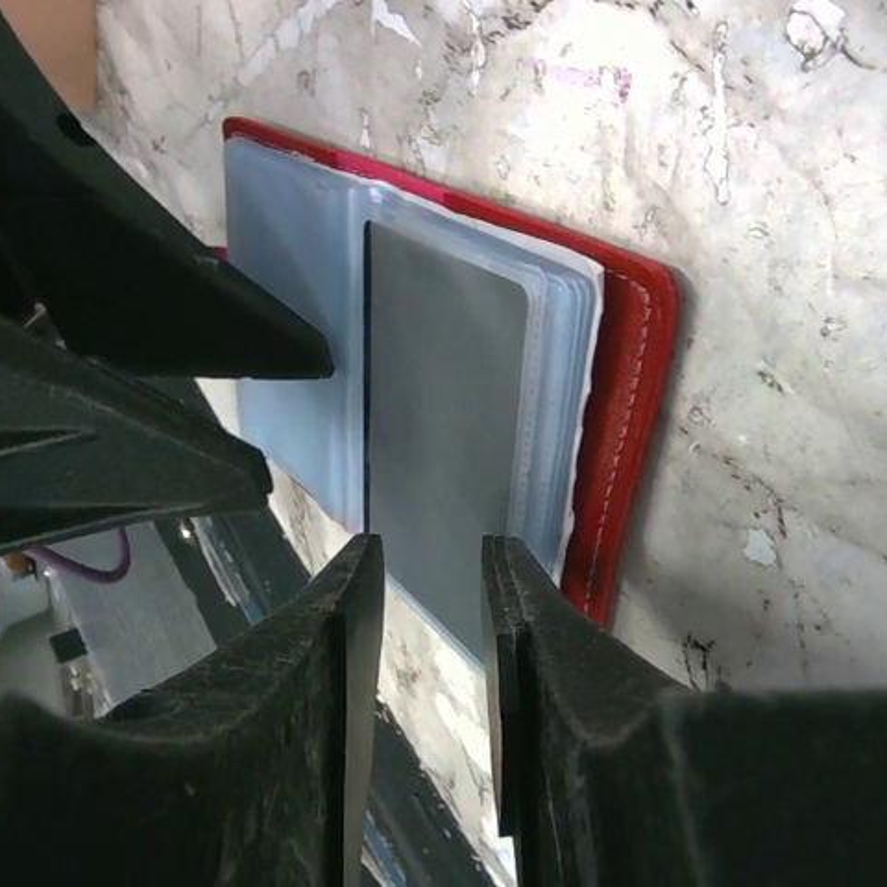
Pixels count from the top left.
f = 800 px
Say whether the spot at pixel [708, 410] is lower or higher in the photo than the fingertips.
higher
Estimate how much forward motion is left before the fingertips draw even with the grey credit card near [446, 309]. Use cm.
roughly 3.8 cm
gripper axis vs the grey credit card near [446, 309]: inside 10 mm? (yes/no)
no
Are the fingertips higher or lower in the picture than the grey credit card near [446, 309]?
lower
